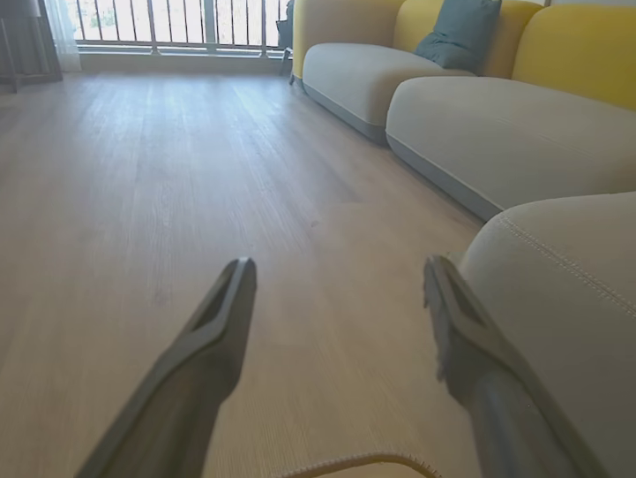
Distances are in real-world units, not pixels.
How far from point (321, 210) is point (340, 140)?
29.76 inches

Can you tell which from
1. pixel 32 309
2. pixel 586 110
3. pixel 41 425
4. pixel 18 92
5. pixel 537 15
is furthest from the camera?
pixel 18 92

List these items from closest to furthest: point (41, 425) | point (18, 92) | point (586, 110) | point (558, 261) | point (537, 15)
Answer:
point (558, 261), point (41, 425), point (586, 110), point (537, 15), point (18, 92)

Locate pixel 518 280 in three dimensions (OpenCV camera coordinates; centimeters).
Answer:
(26.9, 5.6, 56.8)

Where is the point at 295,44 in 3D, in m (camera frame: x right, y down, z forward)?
(-0.155, -1.300, 2.861)

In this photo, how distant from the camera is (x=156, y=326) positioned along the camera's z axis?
0.902 meters

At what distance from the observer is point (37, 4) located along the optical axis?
2.583 meters

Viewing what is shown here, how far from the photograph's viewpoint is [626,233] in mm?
519

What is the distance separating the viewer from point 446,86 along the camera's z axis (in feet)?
4.831

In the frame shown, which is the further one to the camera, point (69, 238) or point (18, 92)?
point (18, 92)

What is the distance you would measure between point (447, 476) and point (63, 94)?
2800 millimetres

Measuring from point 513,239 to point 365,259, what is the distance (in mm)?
581

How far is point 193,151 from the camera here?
180.2 centimetres

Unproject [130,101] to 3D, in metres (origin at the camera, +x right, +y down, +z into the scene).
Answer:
(-1.052, -0.779, 2.488)

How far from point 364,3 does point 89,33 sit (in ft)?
6.763

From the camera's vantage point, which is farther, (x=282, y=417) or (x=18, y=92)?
(x=18, y=92)

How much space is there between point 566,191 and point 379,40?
2.131 metres

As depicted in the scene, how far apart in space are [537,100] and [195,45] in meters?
3.040

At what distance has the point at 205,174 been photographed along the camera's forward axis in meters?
1.605

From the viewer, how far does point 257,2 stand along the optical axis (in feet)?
11.414

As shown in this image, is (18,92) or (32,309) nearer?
(32,309)

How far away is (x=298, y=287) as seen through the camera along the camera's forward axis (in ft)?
3.390

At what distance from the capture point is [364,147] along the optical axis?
195.3cm
